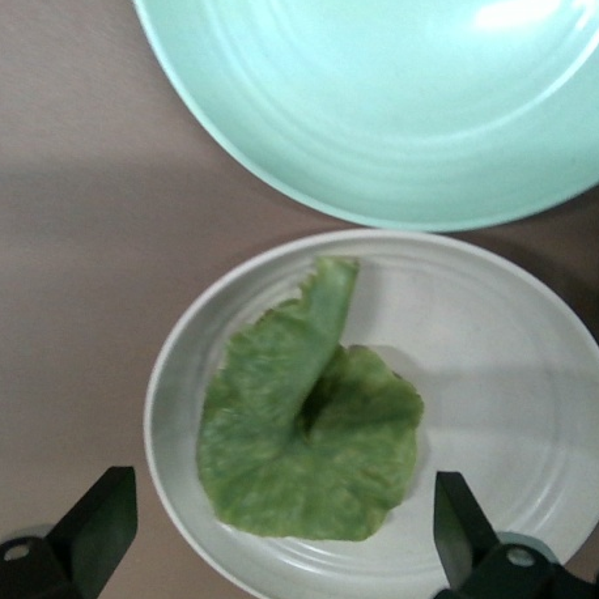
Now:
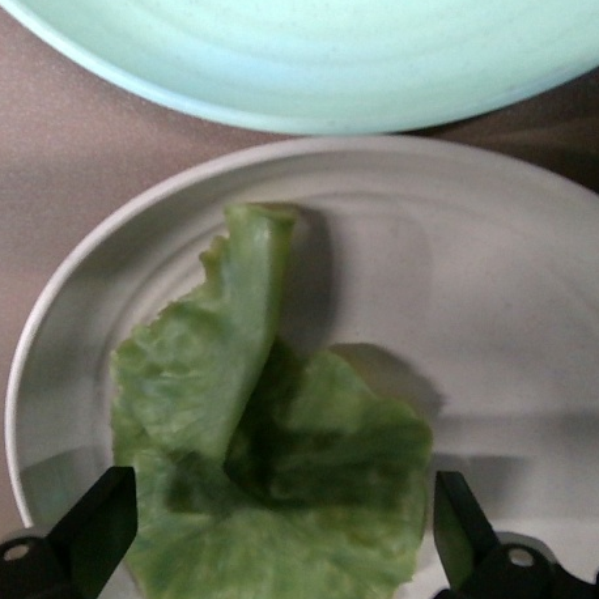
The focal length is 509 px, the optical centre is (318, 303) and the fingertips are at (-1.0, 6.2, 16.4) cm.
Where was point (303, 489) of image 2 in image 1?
[336, 438]
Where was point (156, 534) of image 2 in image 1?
[230, 466]
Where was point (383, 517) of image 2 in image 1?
[386, 460]
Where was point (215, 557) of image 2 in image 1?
[263, 488]
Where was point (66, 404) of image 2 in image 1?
[181, 373]
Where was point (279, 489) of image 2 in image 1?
[320, 438]
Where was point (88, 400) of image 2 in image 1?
[193, 371]
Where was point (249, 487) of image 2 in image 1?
[300, 434]
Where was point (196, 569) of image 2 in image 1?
[249, 495]
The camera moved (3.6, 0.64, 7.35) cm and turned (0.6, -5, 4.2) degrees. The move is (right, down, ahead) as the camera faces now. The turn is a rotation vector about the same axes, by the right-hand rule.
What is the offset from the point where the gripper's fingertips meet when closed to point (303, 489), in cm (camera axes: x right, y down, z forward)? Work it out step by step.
In image 1: (336, 438)
Lens distortion: small
With the camera's turn undone = (336, 438) rotated by (-0.6, 5, -4.2) degrees = (391, 441)
Shift in x = 391 - 303 = 88 px
Pixels from centre = 391 - 318 = 73 px
Depth = (focal length × move right - pixels from centre × move ahead) / shift = (509 × 3.6 - 73 × 7.35) / 88 = (1832.4 - 536.55) / 88 = 1295.85 / 88 = 14.7 cm
Right of the camera = (x - centre x) × depth / focal length = (303 - 318) × 14.7 / 509 = -0.4 cm
Down from the camera = (y - centre y) × depth / focal length = (489 - 303) × 14.7 / 509 = 5.4 cm
From the fingertips = (right, down, depth) - fingertips = (-0.4, 5.4, 14.7) - (-1.0, 6.2, 16.4) = (0.6, -0.8, -1.7) cm
Would the fingertips close on that exact spot? yes
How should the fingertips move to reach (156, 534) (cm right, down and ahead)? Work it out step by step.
In image 1: (230, 466)
Lens distortion: small
With the camera's turn undone = (230, 466) rotated by (-0.6, 5, -4.2) degrees = (287, 475)
Shift in x = 287 - 156 = 131 px
Pixels from centre = 287 - 318 = -31 px
Depth = (focal length × move right - pixels from centre × move ahead) / shift = (509 × 3.6 - (-31) × 7.35) / 131 = (1832.4 - (-227.85)) / 131 = 2060.25 / 131 = 15.7 cm
Right of the camera = (x - centre x) × depth / focal length = (156 - 318) × 15.7 / 509 = -5.0 cm
Down from the camera = (y - centre y) × depth / focal length = (534 - 303) × 15.7 / 509 = 7.1 cm
From the fingertips = (right, down, depth) - fingertips = (-5.0, 7.1, 15.7) - (-1.0, 6.2, 16.4) = (-4.0, 0.9, -0.7) cm
Would the fingertips close on that exact spot? maybe
